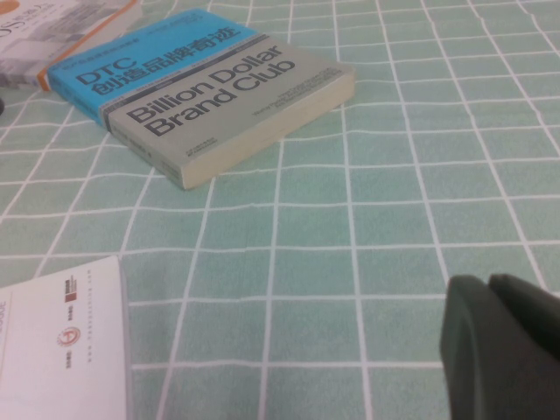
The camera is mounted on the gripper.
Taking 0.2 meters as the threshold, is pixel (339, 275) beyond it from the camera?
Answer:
Yes
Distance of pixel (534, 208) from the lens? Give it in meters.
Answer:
The camera is separated from pixel (534, 208) by 0.320 meters.
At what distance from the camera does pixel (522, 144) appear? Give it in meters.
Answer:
Pixel (522, 144) is at a depth of 0.369 meters.
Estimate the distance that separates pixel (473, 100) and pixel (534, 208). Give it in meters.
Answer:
Taking depth into account, pixel (473, 100) and pixel (534, 208) are 0.132 meters apart.
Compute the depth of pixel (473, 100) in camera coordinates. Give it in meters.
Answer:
The estimated depth of pixel (473, 100) from the camera is 0.420 meters.
